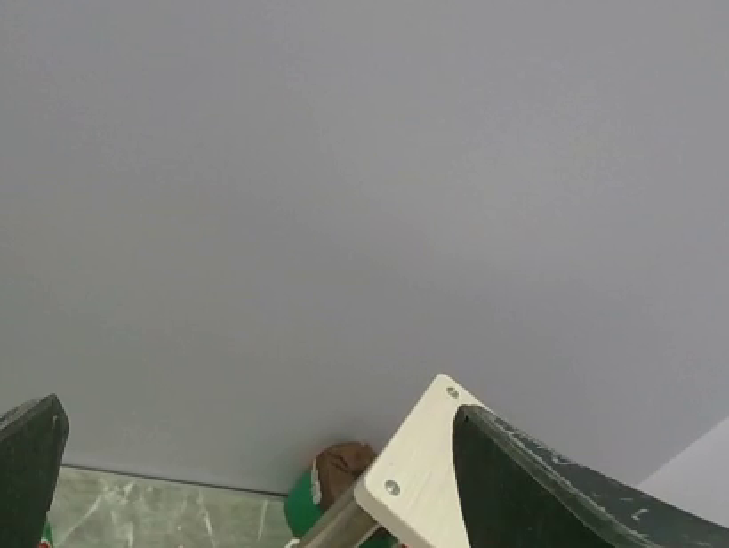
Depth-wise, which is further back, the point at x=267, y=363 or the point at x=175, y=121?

point at x=267, y=363

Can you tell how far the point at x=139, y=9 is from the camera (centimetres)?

46.9

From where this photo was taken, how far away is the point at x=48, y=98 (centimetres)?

48.6

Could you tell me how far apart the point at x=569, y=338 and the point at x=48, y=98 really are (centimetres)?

59.4

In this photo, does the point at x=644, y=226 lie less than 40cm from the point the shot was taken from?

no

